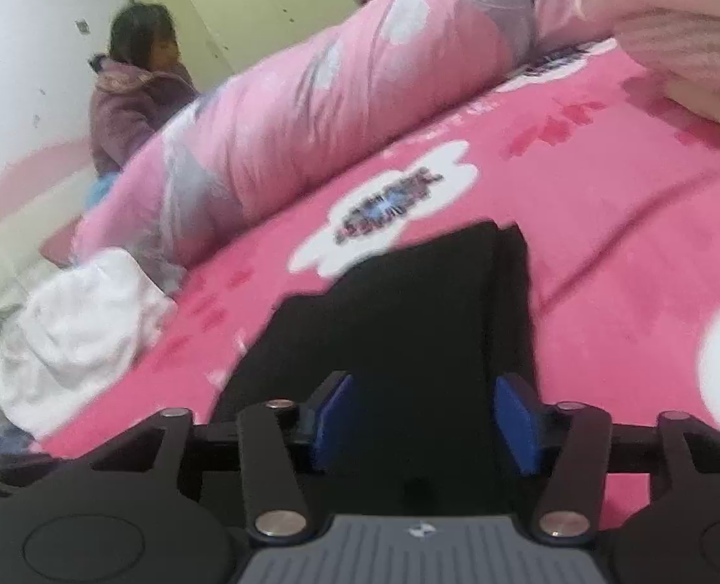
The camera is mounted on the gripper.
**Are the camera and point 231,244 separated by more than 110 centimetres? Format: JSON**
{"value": false}

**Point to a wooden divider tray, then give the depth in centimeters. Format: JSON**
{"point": null, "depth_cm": null}

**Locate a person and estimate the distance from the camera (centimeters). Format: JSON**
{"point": [136, 90], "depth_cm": 105}

